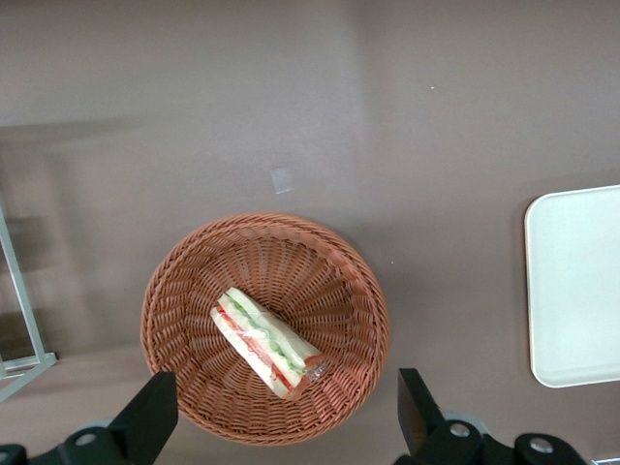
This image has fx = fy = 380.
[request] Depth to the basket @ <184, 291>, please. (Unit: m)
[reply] 0.465m.
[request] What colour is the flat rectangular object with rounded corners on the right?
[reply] It is white, with a slightly pale green tint.
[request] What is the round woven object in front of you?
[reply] A wicker basket
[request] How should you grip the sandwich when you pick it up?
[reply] Gently, without squashing it
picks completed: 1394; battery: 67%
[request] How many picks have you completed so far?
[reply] 1394 picks
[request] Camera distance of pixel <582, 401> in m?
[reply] 0.521m.
